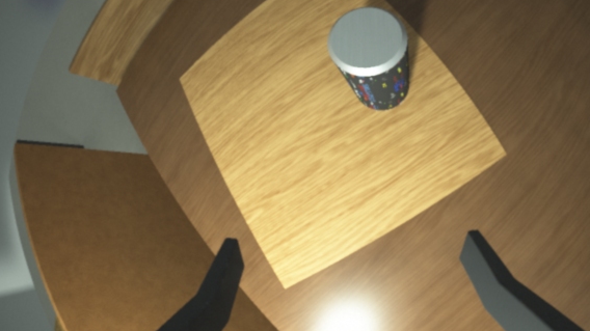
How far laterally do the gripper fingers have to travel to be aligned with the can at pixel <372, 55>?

right 26 millimetres

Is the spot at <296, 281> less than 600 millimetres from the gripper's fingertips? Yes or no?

yes

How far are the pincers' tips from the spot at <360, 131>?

247 millimetres

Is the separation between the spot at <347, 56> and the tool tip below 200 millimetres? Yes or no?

yes

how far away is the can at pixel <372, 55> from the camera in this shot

200 millimetres

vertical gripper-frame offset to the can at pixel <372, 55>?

up 60 millimetres

